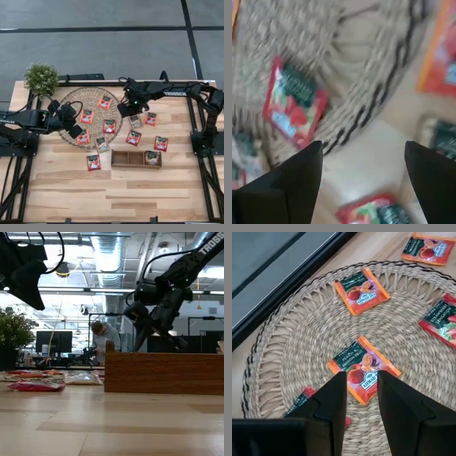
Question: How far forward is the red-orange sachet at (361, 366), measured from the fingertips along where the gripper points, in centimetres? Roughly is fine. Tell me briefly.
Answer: Around 14 centimeters forward.

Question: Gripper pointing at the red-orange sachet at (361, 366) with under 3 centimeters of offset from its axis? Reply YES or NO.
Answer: NO

